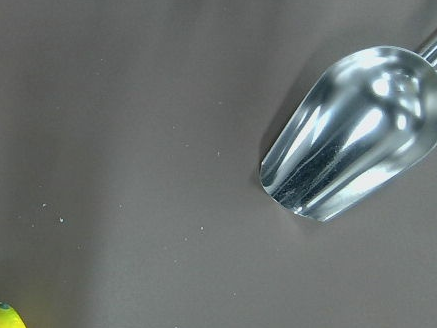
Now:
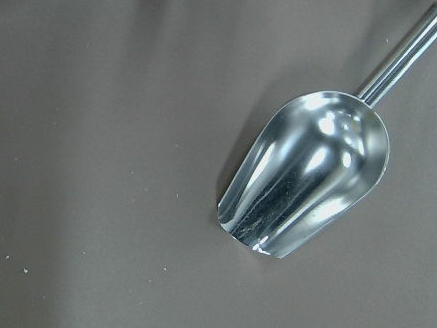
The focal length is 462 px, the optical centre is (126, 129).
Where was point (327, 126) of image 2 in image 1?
[381, 87]
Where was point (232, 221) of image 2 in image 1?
[274, 184]
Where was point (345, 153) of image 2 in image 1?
[400, 116]
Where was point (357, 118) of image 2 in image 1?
[415, 79]
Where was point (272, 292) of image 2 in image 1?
[312, 260]
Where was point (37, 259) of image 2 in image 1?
[73, 209]
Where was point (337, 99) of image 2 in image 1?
[395, 58]
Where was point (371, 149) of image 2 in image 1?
[429, 111]
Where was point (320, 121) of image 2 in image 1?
[374, 82]
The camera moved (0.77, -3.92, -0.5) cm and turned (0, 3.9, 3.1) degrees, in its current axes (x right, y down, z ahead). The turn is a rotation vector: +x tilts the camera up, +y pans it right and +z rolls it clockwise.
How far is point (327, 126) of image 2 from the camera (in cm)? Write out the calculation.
In image 1: (381, 87)
Lens distortion: small
Corrected for the turn = (381, 87) rotated by (0, -3.9, -3.1) degrees = (339, 76)
Parallax in y = 76 - 126 = -50 px
Pixels from centre = 76 - 129 = -53 px
Depth = (focal length * move down - pixels from centre * move ahead) / parallax = (462 * (-3.92) - (-53) * (-0.5)) / (-50) = (-1811.04 - 26.5) / (-50) = -1837.54 / (-50) = 36.8 cm
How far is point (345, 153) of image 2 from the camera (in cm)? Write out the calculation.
In image 1: (400, 116)
Lens distortion: small
Corrected for the turn = (400, 116) rotated by (0, -3.9, -3.1) degrees = (358, 103)
Parallax in y = 103 - 153 = -50 px
Pixels from centre = 103 - 129 = -26 px
Depth = (focal length * move down - pixels from centre * move ahead) / parallax = (462 * (-3.92) - (-26) * (-0.5)) / (-50) = (-1811.04 - 13) / (-50) = -1824.04 / (-50) = 36.5 cm
